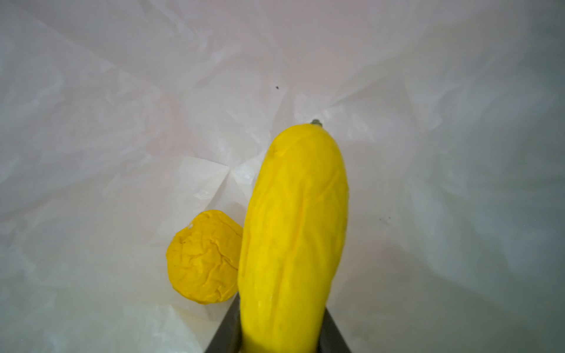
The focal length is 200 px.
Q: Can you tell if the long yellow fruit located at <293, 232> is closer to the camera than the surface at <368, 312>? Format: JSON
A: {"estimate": true}
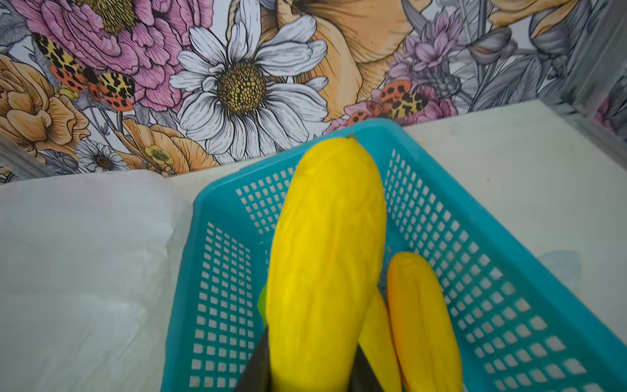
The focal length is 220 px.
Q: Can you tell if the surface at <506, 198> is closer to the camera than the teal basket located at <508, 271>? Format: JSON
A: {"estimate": false}
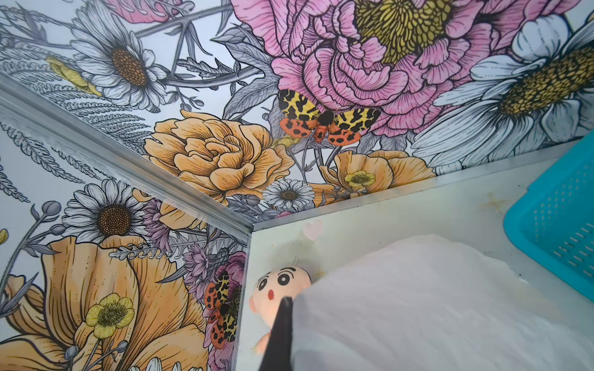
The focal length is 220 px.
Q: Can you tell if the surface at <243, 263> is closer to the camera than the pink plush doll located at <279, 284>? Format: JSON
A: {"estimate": false}
